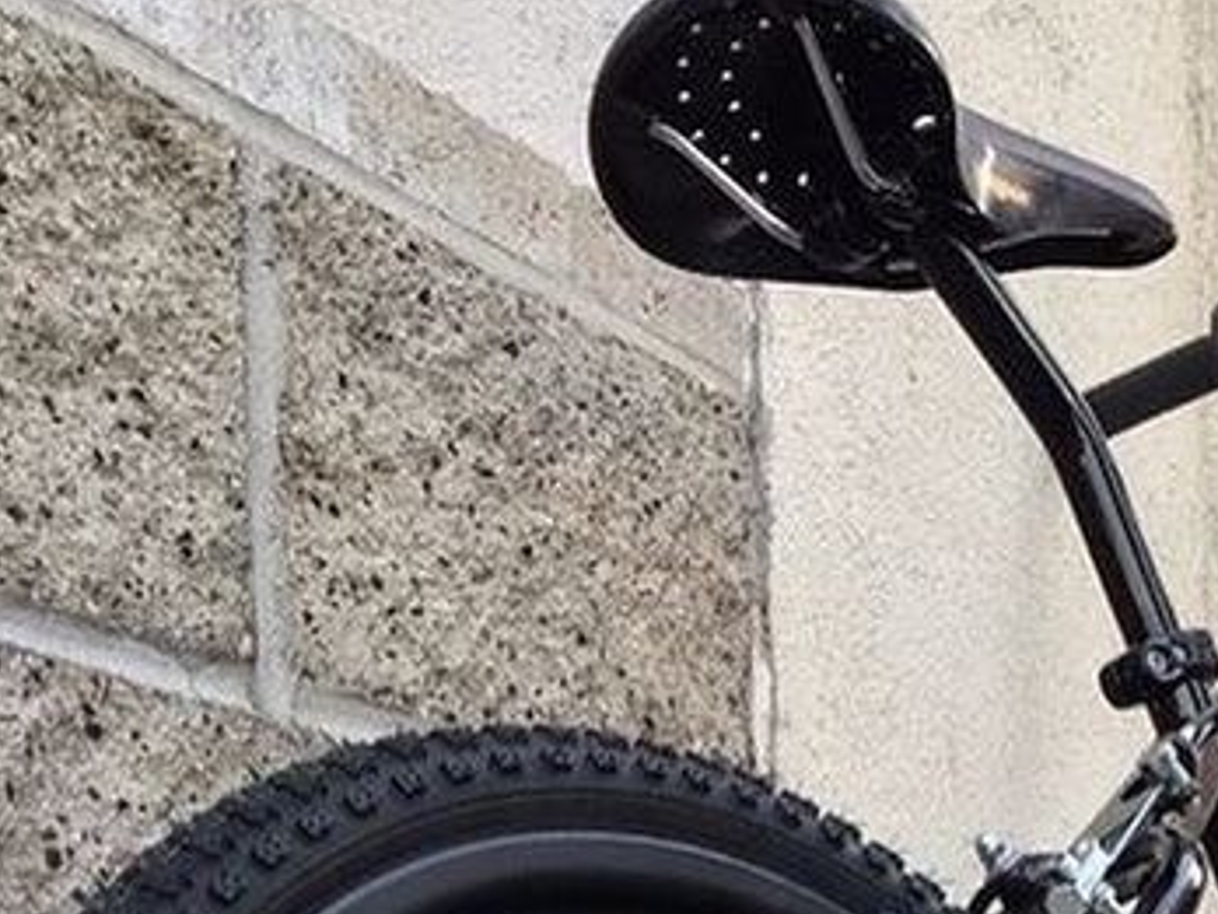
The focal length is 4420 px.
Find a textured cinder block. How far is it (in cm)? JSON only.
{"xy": [502, 499], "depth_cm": 181.4}
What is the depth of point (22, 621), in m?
1.57
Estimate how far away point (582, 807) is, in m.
1.50
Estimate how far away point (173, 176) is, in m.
1.64
